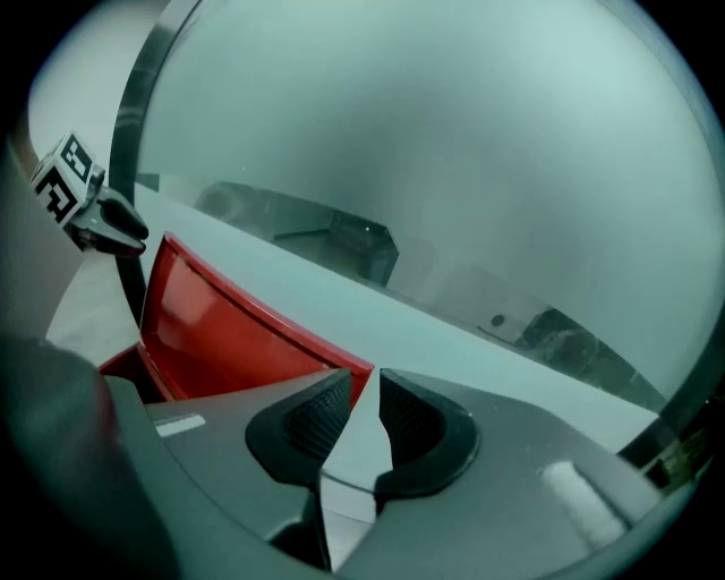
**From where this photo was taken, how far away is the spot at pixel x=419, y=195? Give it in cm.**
About 8.9 centimeters.

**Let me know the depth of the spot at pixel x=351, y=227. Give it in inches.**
Its depth is about 4.3 inches.

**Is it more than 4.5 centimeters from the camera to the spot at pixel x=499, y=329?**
yes

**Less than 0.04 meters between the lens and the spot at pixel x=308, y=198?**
no

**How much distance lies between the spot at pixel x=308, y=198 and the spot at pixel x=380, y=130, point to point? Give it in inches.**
2.5 inches

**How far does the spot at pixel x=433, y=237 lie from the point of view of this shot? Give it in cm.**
Approximately 9.5 centimeters.

